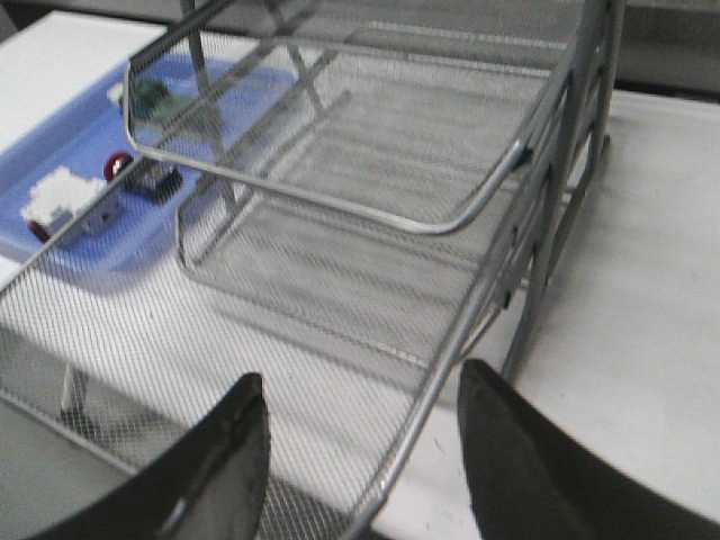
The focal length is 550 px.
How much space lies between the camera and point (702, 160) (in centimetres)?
49.0

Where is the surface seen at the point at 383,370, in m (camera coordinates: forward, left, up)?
(0.403, -0.019, -0.083)

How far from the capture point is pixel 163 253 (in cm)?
51.4

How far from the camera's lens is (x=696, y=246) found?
432 mm

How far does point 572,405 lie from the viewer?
0.367 m

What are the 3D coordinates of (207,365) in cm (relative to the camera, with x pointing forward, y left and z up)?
(43.2, 11.6, -8.4)

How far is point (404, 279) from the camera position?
17.57 inches

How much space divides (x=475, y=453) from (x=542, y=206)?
0.898 ft

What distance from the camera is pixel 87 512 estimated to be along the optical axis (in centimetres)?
6.7

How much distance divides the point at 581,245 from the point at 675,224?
77mm

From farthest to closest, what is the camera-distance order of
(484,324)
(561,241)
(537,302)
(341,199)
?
(561,241), (537,302), (484,324), (341,199)

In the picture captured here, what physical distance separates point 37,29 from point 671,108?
898 mm

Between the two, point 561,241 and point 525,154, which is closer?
point 525,154

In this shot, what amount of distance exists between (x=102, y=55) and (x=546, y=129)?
2.390ft

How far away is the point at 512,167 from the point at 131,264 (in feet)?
1.203

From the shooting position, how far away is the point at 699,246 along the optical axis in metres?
0.432

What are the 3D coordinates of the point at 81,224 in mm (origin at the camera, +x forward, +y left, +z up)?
(497, 245, 29)

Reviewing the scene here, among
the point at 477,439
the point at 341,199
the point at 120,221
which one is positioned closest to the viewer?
the point at 477,439

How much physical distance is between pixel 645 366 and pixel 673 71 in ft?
1.031

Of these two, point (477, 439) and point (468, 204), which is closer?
point (477, 439)

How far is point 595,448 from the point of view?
13.67 inches

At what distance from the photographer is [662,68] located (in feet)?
1.759

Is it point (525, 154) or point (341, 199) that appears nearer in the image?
point (525, 154)
